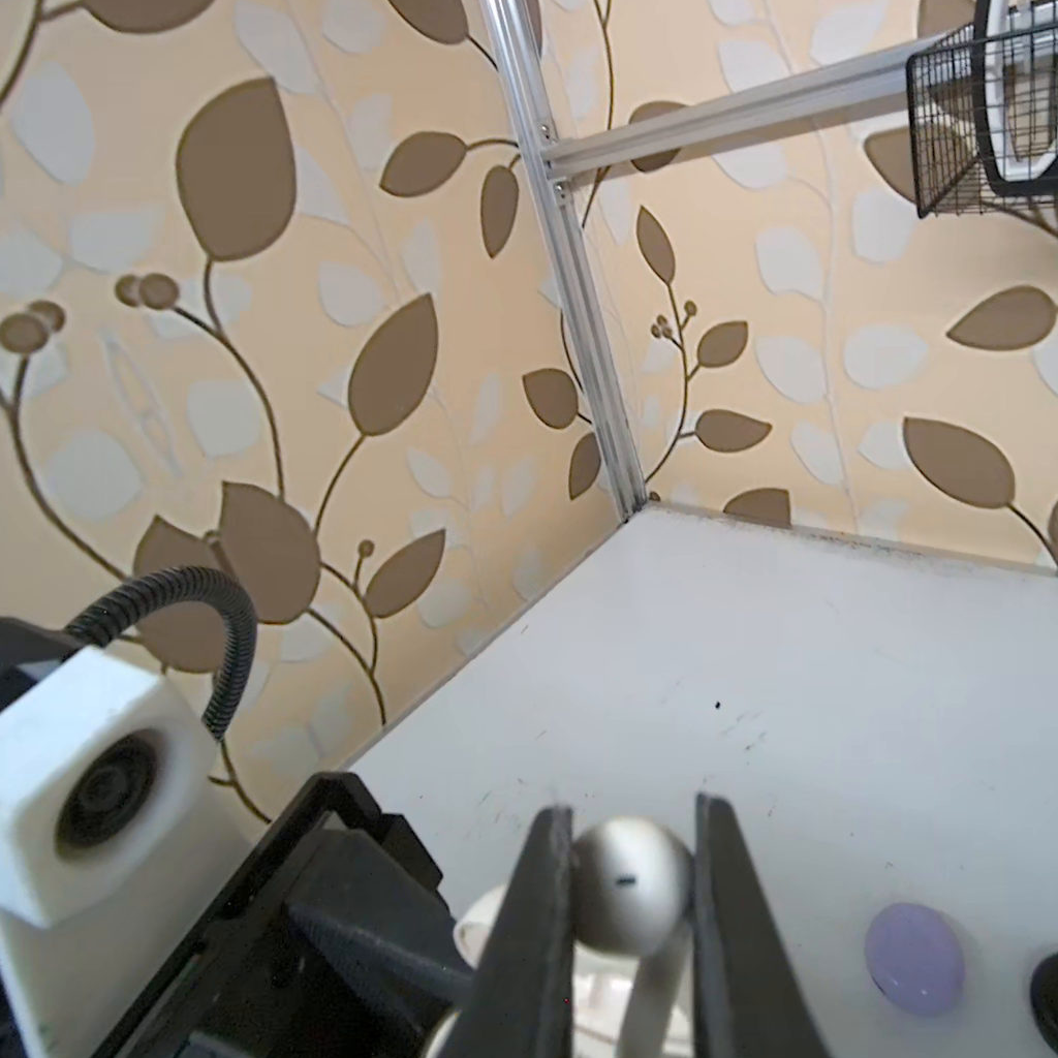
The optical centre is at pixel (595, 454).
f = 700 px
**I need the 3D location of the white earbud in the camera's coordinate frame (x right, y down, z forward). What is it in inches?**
[0.0, 1.9, 3.3]

